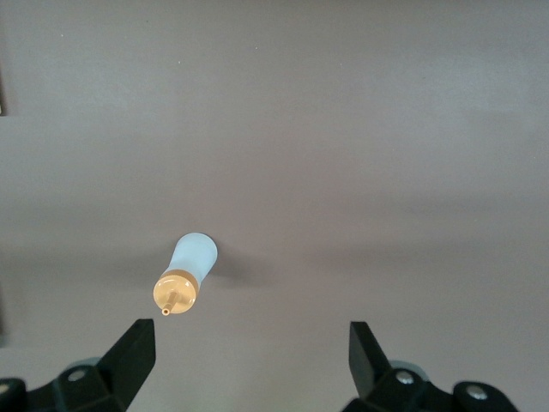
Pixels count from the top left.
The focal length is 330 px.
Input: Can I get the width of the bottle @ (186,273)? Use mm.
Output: The bottle @ (186,273): about 51 millimetres.
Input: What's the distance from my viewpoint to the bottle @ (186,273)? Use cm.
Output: The depth is 42.2 centimetres.
